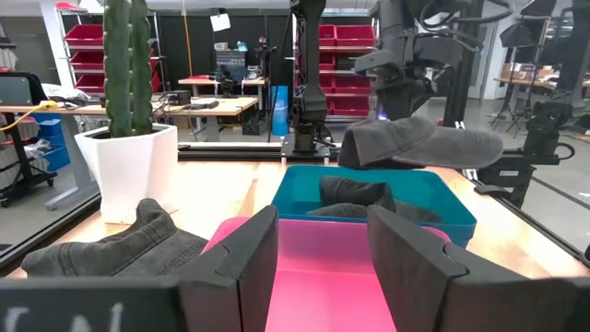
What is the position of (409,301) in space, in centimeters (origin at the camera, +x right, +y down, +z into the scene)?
(2.9, 3.4, 7.6)

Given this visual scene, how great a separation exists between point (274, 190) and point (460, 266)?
1.775 feet

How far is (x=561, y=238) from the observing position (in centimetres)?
41.6

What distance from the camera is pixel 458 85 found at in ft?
2.306

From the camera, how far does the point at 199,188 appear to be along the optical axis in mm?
604

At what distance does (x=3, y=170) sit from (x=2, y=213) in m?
0.356

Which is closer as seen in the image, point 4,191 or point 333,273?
point 333,273

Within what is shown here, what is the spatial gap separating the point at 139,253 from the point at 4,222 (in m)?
2.582

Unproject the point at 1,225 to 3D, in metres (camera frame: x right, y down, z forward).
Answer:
(-2.074, 0.393, 2.072)

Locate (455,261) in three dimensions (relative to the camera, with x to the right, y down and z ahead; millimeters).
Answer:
(35, 20, 65)

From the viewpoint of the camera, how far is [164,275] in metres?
0.330

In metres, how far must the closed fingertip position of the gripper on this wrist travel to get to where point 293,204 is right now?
0.430

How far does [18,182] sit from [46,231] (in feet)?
9.310

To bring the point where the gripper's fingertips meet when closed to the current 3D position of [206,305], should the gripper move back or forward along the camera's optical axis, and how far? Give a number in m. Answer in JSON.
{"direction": "back", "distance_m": 0.067}

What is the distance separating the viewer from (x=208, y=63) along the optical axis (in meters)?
3.953

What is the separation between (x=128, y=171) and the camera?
0.444 metres

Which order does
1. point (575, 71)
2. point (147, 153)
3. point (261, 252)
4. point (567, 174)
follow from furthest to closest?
point (567, 174) → point (575, 71) → point (147, 153) → point (261, 252)

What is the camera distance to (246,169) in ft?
2.356

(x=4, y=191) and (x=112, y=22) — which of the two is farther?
(x=4, y=191)

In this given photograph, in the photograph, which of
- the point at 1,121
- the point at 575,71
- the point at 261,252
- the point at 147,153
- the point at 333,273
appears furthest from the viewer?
the point at 1,121

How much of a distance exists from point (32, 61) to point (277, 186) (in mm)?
4301

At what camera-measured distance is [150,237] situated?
1.234 feet

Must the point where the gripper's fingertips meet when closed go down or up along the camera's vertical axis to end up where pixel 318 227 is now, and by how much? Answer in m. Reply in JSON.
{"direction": "down", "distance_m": 0.048}

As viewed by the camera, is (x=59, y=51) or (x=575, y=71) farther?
(x=59, y=51)

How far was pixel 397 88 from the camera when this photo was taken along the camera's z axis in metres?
0.426

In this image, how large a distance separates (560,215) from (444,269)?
2750 mm

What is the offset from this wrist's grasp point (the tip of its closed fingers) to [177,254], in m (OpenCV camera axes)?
(-0.157, 0.086, 0.254)
